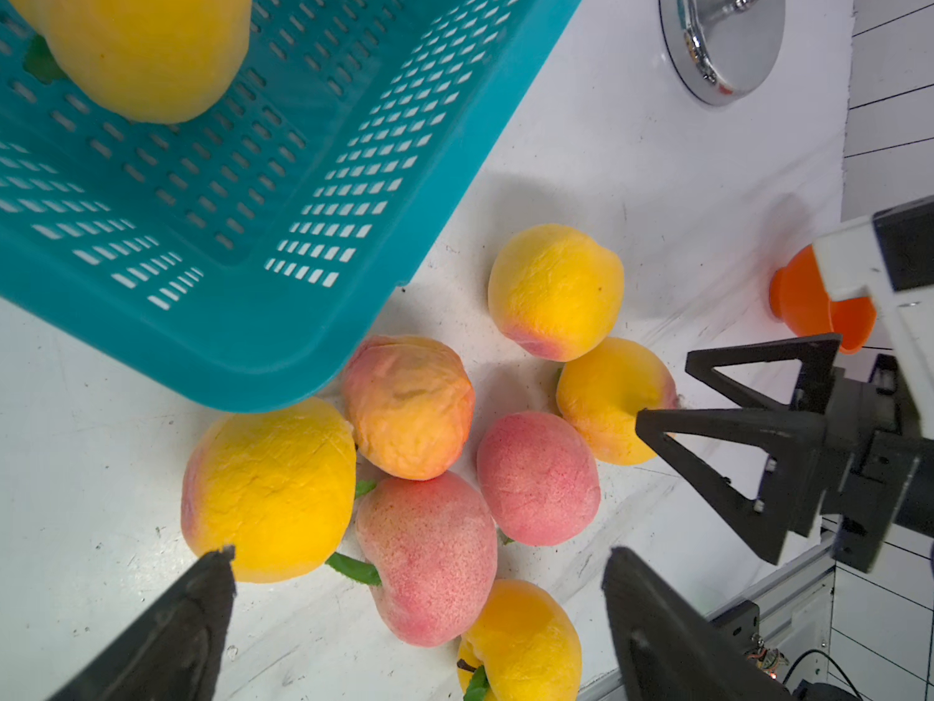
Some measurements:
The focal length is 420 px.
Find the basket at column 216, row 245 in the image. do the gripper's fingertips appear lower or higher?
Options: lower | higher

lower

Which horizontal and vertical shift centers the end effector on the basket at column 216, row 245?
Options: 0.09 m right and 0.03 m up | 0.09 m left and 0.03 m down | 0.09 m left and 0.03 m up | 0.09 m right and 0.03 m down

0.09 m left and 0.03 m up

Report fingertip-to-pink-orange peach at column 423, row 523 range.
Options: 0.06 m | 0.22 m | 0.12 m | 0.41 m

0.12 m

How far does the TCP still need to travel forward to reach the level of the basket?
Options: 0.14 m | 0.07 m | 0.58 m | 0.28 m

0.14 m

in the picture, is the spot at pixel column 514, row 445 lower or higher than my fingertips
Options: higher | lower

higher

